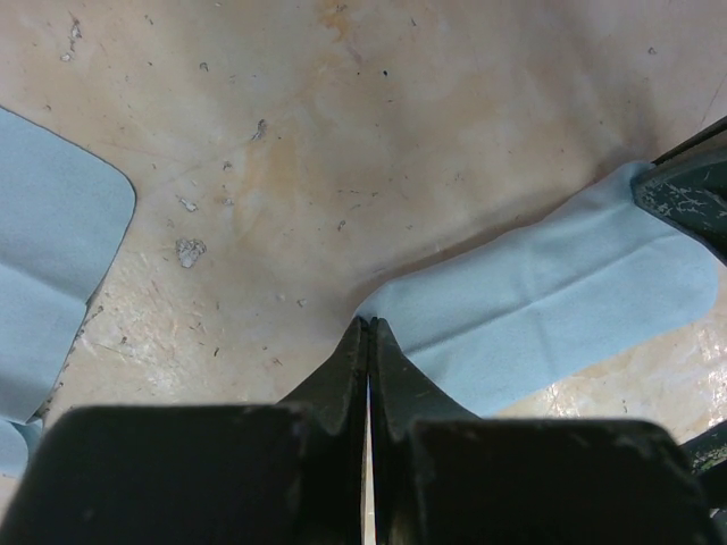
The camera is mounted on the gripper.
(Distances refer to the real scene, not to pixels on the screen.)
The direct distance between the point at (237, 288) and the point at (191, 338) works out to 23mm.
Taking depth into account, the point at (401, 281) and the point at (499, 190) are 45mm apart.
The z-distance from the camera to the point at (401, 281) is 149mm.
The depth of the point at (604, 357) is 170mm.
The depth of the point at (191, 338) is 144mm.
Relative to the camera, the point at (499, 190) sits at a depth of 148mm.
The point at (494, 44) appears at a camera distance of 137mm.
